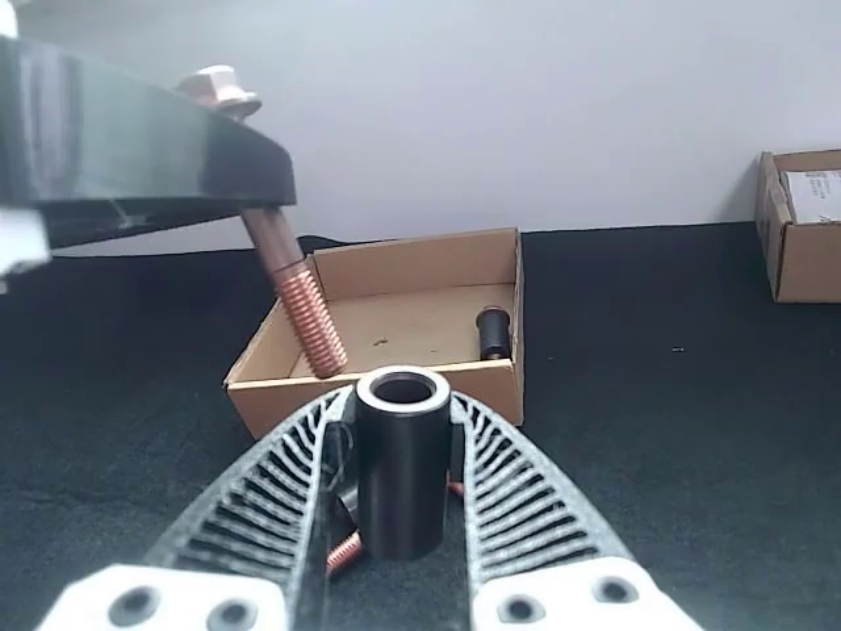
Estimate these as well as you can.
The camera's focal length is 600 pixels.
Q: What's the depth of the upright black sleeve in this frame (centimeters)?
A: 12.1 cm from the camera.
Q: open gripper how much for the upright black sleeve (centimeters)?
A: It's about 1.9 cm across.
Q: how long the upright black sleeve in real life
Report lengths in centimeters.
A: Probably 4.1 cm.
